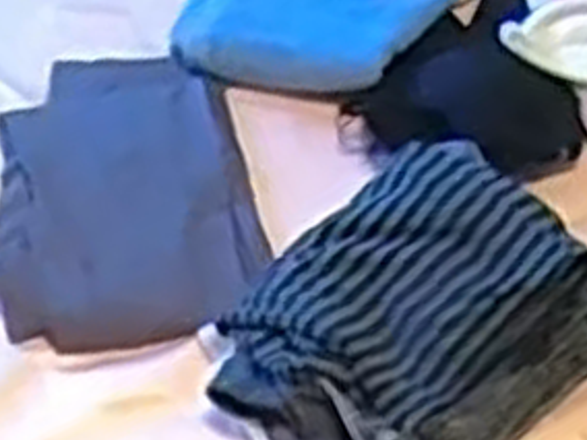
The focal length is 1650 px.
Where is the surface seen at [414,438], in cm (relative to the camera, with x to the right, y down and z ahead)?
(7.9, 14.3, 107.9)

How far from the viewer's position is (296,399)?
1.097 metres

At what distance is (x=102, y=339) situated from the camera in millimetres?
1193

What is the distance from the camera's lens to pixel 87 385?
1170 millimetres

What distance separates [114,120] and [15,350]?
0.219 meters

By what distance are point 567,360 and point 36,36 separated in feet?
1.806

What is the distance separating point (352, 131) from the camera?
1323mm

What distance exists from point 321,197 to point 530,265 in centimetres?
22.6

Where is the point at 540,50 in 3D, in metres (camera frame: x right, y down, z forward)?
(0.200, -0.137, 1.334)

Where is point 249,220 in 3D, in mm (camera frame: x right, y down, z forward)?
(-34, 0, 1275)

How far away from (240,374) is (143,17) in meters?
0.418

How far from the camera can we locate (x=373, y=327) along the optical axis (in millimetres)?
1114

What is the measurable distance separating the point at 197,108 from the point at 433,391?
352mm

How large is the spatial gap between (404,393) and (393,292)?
0.073 meters

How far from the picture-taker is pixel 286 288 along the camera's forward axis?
1144 mm

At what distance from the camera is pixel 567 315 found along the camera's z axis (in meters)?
1.153

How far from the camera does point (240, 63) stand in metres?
1.340

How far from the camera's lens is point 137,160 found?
1.288 meters
